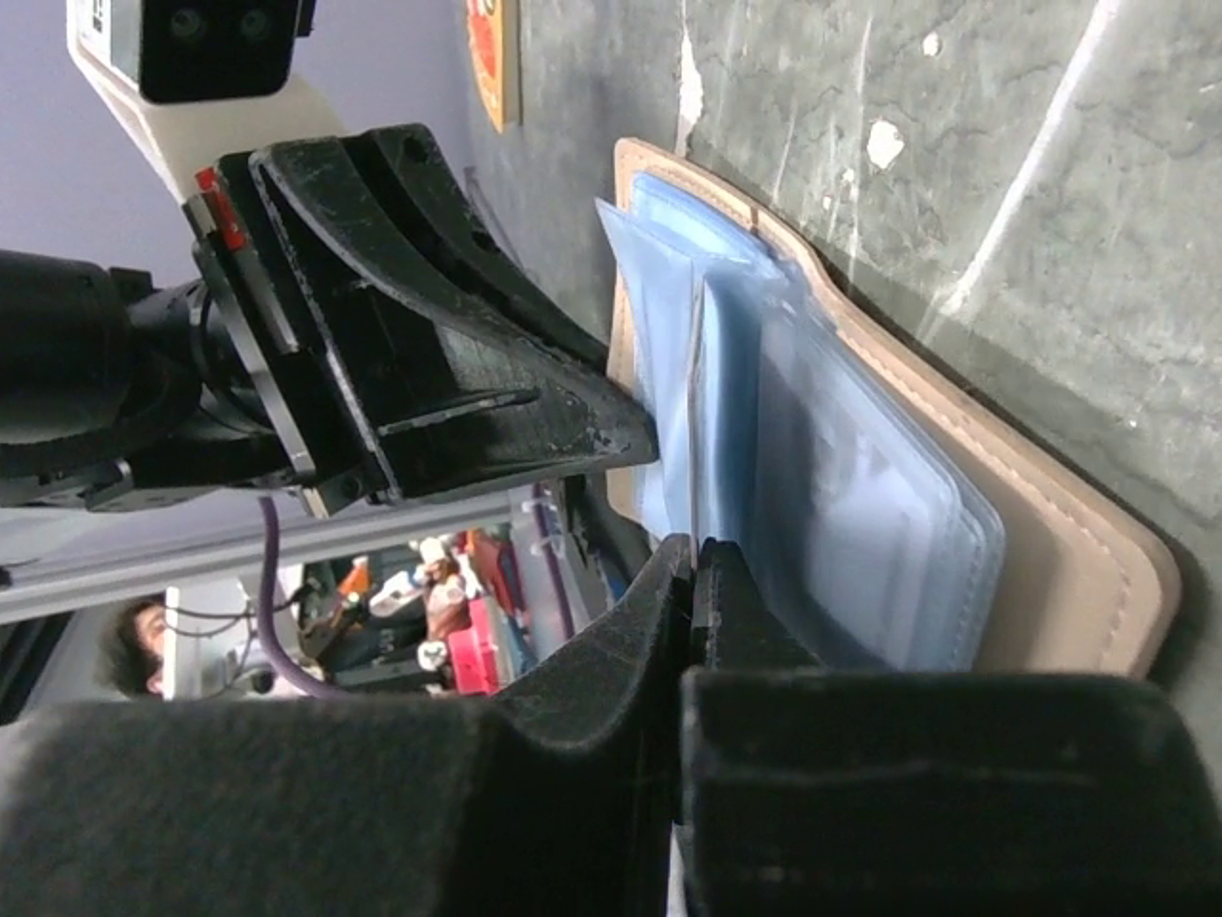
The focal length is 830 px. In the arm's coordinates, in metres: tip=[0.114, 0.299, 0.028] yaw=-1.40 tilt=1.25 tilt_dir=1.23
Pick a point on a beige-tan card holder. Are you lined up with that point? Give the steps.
Beige-tan card holder: pixel (1089, 587)
Where the gripper would land if lowered vertically: (775, 545)
Gap right in the image ≈ 0.068 m
Gap up in the image ≈ 0.028 m (measured parallel to the ground, though from here the point appears below the landing spot)
Image right, in the arm's axes = (cos(yaw), sin(yaw)) = (cos(-1.40), sin(-1.40)) = (0.170, -0.985)
Image up, in the arm's axes = (-sin(yaw), cos(yaw)) = (0.985, 0.170)
Move = gap right × image right + gap up × image up = 0.068 × (0.170, -0.985) + 0.028 × (0.985, 0.170) = (0.039, -0.062) m
Goal = tip + move = (0.114, 0.299) + (0.039, -0.062) = (0.153, 0.237) m
Distance to move = √(0.039² + (-0.062)²) = 0.073 m
Lined up (within 0.02 m)? 0.073 ≥ 0.02, so no
